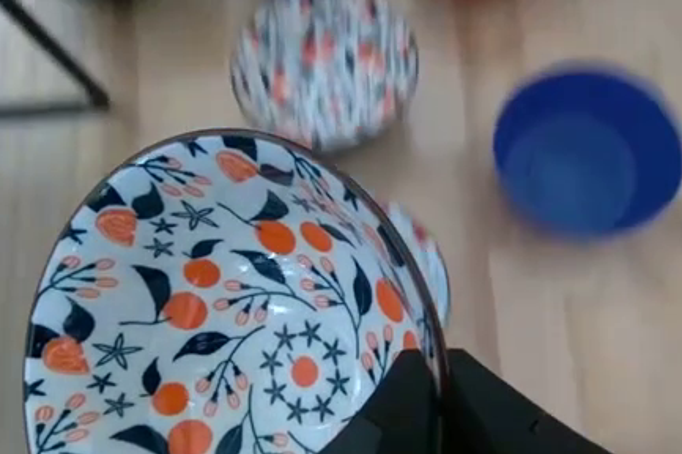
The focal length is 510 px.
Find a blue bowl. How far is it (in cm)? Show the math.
Location: (588, 152)
Opposite edges: (564, 71), (612, 233)
Apparent size = sqrt((612 - 564)**2 + (233 - 71)**2) = 169 px
Actual size ~ 11.6 cm
Distance = focal length * actual size / apparent size = 510 * 11.6 / 169 = 35.0 cm
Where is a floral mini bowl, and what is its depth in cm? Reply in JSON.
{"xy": [235, 298], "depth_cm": 15.2}
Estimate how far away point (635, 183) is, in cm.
36.1
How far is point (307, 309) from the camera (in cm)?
15.0
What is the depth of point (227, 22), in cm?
41.3
